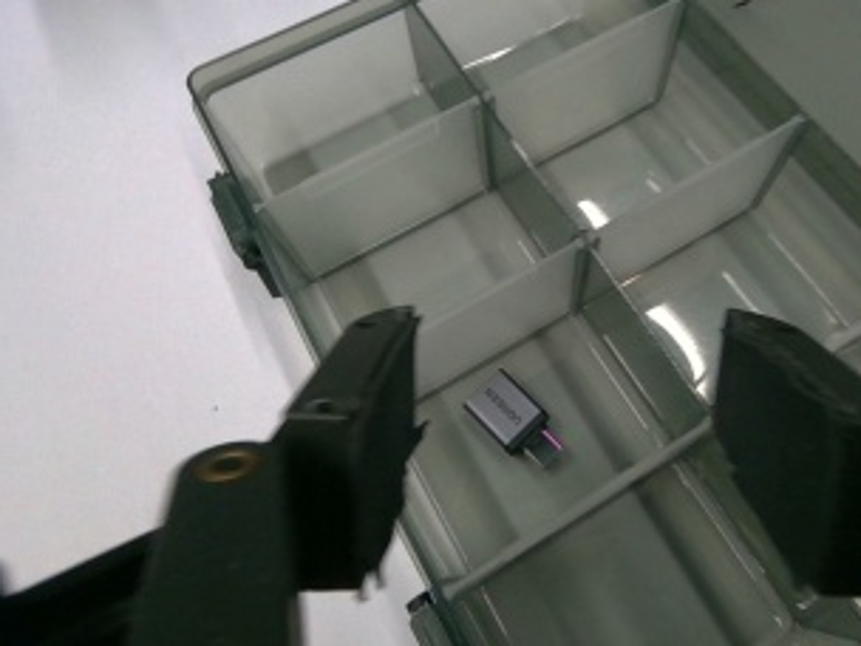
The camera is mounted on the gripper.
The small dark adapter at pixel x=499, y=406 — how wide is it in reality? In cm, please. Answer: About 1.4 centimeters
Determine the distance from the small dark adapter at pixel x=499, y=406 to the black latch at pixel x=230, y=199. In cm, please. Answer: About 8.7 centimeters
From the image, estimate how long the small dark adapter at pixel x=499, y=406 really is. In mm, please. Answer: About 27 millimeters
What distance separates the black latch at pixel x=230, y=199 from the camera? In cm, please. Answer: About 15.6 centimeters
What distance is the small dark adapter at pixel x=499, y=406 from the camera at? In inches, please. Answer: About 6.3 inches
